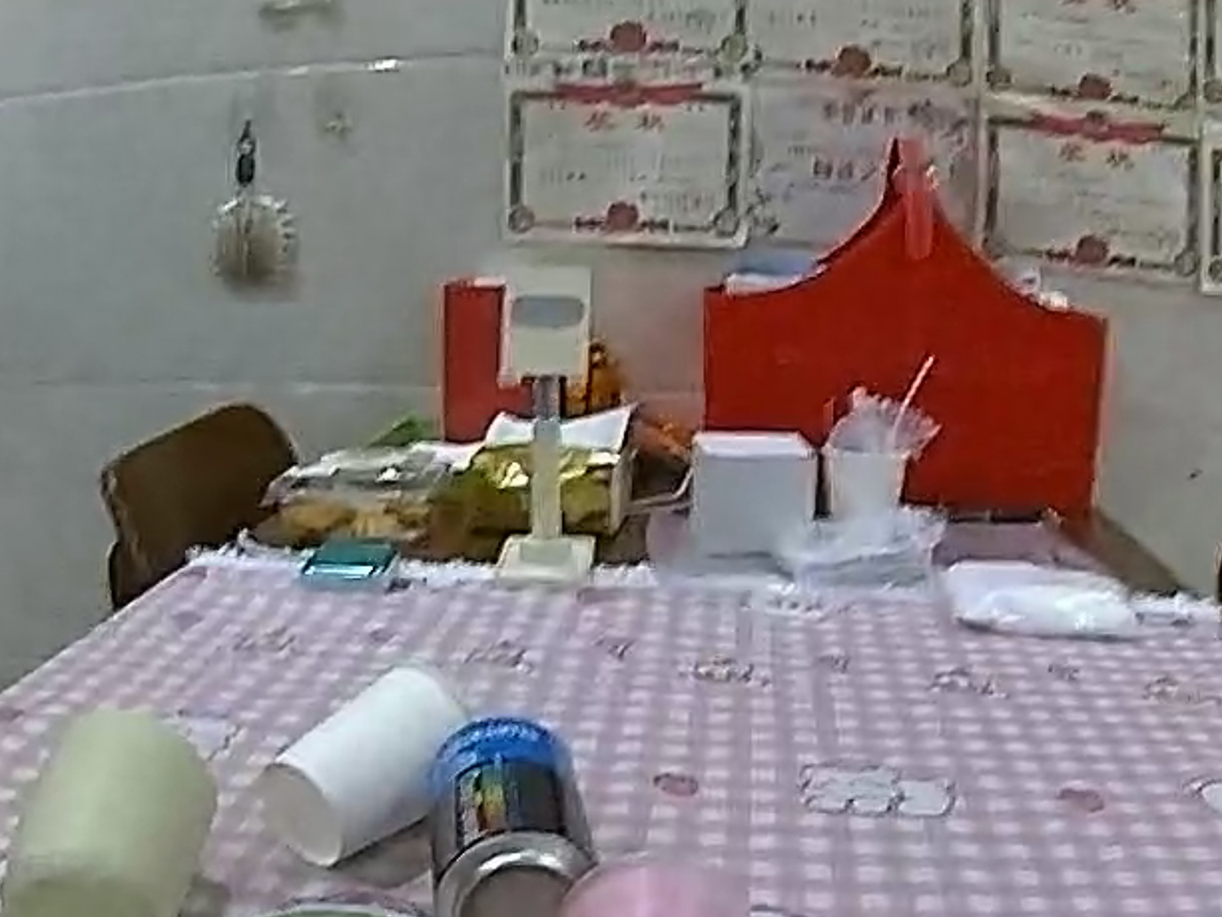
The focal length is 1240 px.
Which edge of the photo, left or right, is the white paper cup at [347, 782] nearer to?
Left
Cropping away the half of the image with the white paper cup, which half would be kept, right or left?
Right
